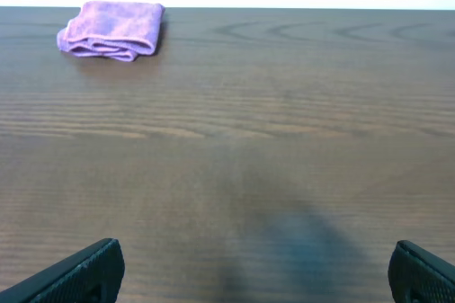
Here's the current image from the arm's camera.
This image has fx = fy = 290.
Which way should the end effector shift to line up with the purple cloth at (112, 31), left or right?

left

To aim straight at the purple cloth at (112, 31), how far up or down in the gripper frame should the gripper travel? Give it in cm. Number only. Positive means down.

-4.7

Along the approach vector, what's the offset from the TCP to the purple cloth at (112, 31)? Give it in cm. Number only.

36.6

